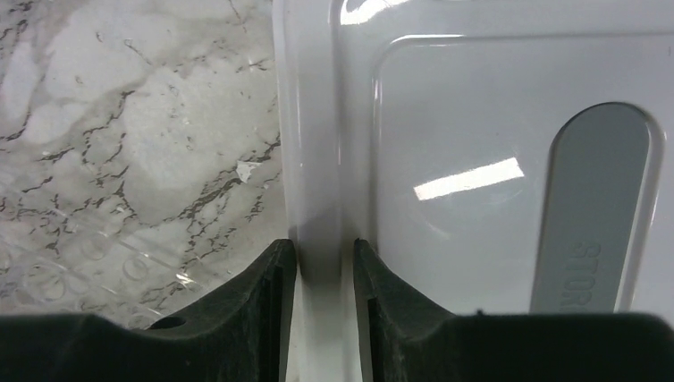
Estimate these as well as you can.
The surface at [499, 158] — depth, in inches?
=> about 5.5 in
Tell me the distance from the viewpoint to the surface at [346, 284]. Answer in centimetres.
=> about 15.9 cm
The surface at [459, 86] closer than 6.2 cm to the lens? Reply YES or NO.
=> NO
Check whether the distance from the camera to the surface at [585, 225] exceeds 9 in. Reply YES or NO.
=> NO
